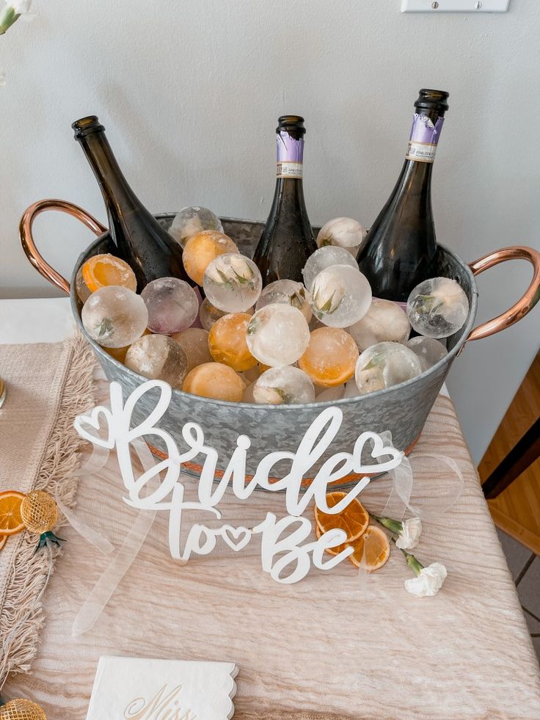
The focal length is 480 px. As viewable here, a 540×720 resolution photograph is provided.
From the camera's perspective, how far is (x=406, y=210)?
568mm

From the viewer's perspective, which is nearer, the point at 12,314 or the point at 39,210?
the point at 39,210

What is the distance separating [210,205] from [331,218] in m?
0.18

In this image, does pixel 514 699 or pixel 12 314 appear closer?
pixel 514 699

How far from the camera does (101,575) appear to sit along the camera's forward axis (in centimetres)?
44

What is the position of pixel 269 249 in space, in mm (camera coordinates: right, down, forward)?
(0, -135, 585)

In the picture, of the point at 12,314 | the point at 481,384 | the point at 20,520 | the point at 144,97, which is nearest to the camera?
the point at 20,520

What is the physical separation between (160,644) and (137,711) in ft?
0.17

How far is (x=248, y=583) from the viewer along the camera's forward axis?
437mm

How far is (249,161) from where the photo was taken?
0.63m

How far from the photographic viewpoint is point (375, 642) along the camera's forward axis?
0.40 metres

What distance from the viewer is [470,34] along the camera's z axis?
1.79ft

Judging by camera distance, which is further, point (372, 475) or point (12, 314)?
point (12, 314)

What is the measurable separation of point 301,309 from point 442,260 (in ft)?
0.66

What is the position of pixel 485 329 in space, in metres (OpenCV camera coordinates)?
(0.20, -0.03, 0.45)

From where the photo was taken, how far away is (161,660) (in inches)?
14.9

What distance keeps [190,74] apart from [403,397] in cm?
45

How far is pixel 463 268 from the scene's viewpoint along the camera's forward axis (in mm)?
492

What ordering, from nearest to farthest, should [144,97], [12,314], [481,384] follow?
1. [144,97]
2. [12,314]
3. [481,384]

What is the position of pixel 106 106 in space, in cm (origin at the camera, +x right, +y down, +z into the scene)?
(-20, -31, 58)

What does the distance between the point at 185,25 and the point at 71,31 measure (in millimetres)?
127

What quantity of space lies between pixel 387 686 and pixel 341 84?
0.62 m

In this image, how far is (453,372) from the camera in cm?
92
